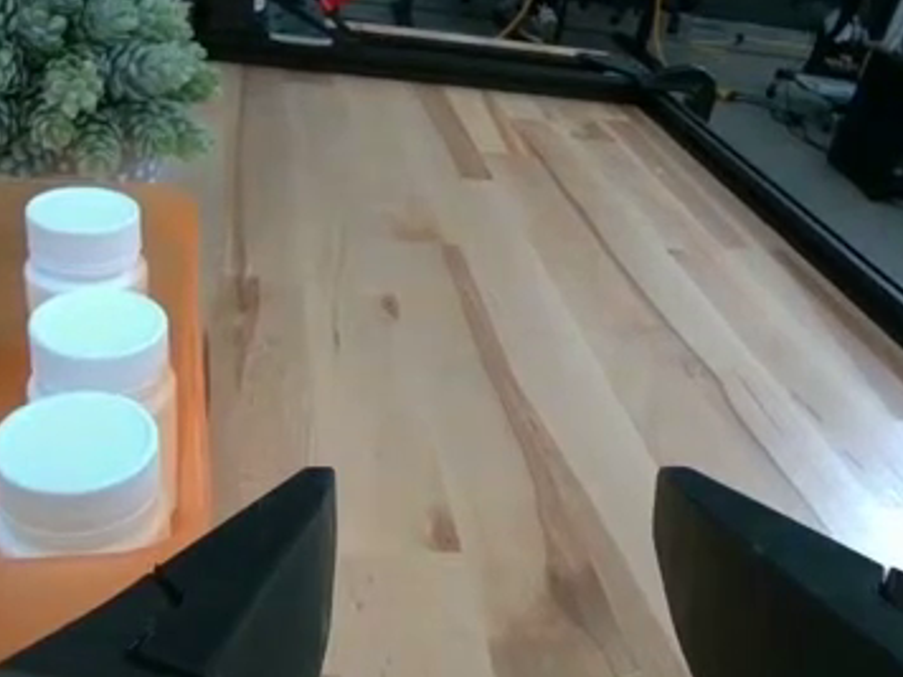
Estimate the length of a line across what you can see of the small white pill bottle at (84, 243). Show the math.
True size: about 3.1 cm
Edges: (28, 251), (141, 236)
Size in the image = sqrt((141 - 28)^2 + (251 - 236)^2) = 114 px
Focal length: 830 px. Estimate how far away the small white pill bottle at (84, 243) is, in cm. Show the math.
Depth = focal length * true size / size in the image = 830 * 3.1 / 114 = 22.6 cm
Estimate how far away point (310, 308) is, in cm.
38.6
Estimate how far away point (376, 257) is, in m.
0.437
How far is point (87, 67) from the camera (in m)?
0.318
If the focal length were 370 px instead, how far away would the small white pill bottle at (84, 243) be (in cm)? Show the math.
Depth = focal length * true size / size in the image = 370 * 3.1 / 114 = 10.1 cm
